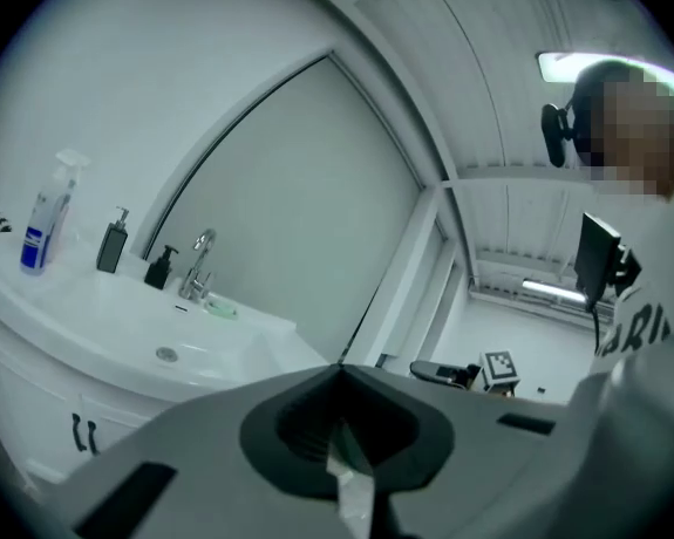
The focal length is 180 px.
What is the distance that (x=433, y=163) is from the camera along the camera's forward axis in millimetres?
1558

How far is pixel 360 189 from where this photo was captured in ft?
4.137

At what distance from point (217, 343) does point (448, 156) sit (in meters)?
2.220

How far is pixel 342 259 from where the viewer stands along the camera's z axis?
50.42 inches

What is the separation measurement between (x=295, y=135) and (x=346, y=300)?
1.186 meters

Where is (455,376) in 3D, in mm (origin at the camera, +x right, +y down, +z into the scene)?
(203, 182, 237)

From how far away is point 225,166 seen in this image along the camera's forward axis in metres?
0.716

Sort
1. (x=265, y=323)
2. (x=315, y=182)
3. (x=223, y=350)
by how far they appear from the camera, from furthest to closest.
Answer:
1. (x=315, y=182)
2. (x=265, y=323)
3. (x=223, y=350)

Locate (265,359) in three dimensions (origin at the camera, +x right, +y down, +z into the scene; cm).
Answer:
(-23.5, 29.0, 51.4)

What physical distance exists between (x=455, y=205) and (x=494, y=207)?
508mm

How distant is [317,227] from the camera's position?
110.2cm

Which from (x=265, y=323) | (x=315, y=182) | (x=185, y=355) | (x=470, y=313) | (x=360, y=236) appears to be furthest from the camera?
(x=470, y=313)

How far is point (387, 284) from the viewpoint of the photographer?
5.139 feet

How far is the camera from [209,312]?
21.13 inches

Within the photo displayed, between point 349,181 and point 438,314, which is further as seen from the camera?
point 438,314

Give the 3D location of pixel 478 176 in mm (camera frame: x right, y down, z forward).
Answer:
(1438, -981, 1408)

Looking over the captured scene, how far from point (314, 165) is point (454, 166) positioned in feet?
4.781

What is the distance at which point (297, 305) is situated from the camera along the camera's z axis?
1.114 metres

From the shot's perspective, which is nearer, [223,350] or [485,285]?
[223,350]

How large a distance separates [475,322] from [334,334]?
3.229m

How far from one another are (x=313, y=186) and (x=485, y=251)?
3.037 meters

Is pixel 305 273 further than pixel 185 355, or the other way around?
pixel 305 273

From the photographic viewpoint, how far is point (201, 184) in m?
0.666
